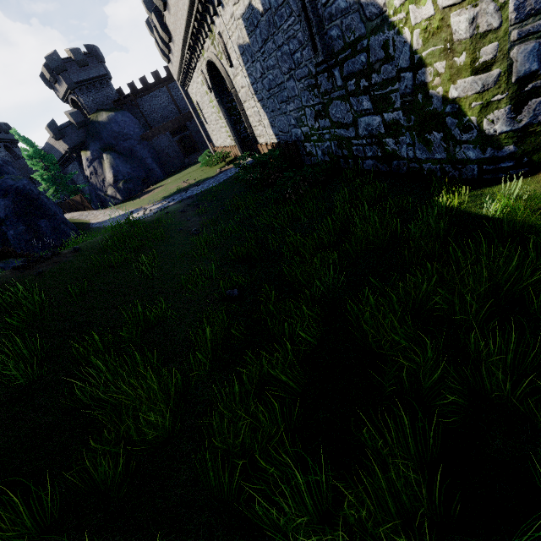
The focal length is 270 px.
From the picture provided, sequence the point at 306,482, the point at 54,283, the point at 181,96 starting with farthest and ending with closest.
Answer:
1. the point at 181,96
2. the point at 54,283
3. the point at 306,482

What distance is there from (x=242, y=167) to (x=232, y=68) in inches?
199

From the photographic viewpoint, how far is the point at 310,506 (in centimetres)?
226

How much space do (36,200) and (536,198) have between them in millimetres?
28269

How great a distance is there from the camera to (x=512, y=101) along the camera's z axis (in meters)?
4.77

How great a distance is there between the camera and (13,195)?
63.9ft

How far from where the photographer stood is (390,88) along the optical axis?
6520 millimetres

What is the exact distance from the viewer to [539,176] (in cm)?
504

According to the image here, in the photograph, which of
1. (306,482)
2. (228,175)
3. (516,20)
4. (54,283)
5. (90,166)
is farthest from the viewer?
(90,166)

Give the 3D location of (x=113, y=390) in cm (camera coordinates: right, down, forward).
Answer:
(-205, 156, 353)

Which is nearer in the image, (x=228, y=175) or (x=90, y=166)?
(x=228, y=175)

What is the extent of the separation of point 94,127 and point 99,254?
37177 millimetres

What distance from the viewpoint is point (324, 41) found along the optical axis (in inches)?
300

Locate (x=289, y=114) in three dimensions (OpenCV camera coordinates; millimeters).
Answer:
(825, -6766, 11734)

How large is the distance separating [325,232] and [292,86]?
7156 millimetres

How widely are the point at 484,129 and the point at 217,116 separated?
74.8 ft

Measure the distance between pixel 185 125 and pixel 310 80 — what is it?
124 feet

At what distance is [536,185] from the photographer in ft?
16.0

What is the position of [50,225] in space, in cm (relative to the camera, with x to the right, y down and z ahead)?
(-1735, -356, 2131)

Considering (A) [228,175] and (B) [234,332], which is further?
(A) [228,175]

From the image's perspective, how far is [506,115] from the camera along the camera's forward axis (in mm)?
4910

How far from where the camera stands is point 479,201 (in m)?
5.16

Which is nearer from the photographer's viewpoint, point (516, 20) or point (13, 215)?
point (516, 20)
